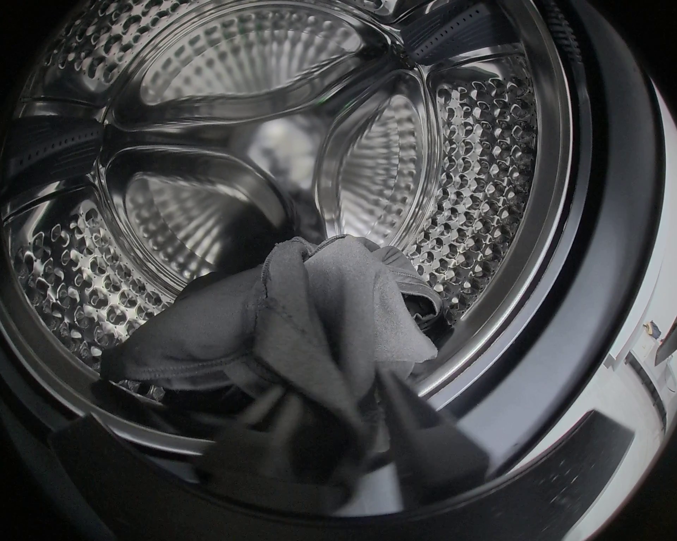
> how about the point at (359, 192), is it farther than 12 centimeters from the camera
yes
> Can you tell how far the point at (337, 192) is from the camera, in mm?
approx. 229 millimeters
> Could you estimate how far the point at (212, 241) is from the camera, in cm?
approx. 23 centimeters
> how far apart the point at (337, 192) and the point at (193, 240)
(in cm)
approx. 22 centimeters
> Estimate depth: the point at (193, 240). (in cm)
approx. 22 centimeters
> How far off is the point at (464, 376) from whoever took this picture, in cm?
approx. 10 centimeters
